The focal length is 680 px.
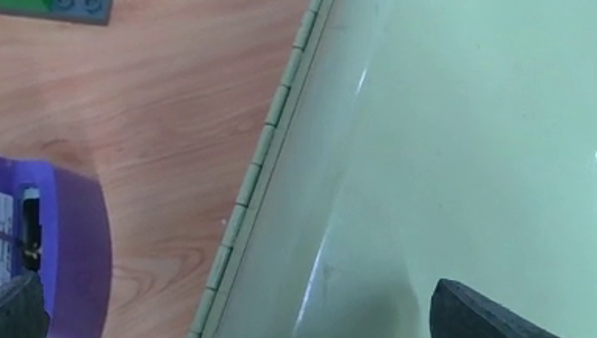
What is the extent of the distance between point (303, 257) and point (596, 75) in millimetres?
91

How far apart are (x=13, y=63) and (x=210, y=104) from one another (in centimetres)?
11.7

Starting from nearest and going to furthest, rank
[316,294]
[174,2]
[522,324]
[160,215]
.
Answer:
1. [522,324]
2. [316,294]
3. [160,215]
4. [174,2]

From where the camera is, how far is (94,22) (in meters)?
0.386

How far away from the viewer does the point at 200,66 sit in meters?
0.385

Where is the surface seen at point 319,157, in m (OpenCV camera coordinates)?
(0.004, -0.002, 0.158)

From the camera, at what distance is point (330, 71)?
0.164 metres

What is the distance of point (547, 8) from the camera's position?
0.179 metres

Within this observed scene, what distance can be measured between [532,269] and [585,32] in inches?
2.49

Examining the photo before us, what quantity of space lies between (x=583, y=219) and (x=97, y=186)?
257 millimetres

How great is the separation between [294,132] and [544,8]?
7.2 cm

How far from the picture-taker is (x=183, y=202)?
36.4 centimetres

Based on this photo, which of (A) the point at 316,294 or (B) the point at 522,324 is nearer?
(B) the point at 522,324

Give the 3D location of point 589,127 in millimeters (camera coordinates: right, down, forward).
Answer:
(73, -10, 178)

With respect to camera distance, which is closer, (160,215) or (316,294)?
(316,294)

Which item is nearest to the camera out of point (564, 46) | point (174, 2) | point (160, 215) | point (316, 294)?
point (316, 294)

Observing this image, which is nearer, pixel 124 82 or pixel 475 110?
pixel 475 110

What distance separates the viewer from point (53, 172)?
0.303m

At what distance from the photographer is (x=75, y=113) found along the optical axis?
374 mm

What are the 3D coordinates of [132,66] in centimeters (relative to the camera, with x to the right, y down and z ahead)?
(-9.6, -5.8, 38.3)

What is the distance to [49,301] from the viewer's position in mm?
285

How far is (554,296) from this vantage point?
0.168 metres

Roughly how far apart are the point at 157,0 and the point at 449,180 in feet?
0.911
